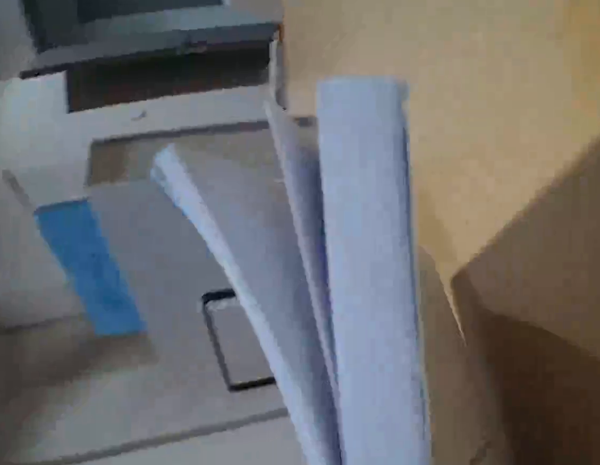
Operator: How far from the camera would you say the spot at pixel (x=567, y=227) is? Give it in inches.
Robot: about 6.5 in
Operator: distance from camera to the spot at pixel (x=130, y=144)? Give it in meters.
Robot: about 0.347 m
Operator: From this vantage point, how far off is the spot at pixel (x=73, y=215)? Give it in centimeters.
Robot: about 38.7 cm
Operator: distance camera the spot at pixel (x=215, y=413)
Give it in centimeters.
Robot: about 172.1 cm
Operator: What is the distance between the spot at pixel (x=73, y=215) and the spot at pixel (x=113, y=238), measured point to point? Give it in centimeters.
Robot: about 6.6 cm
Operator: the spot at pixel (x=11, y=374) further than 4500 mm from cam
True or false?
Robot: false
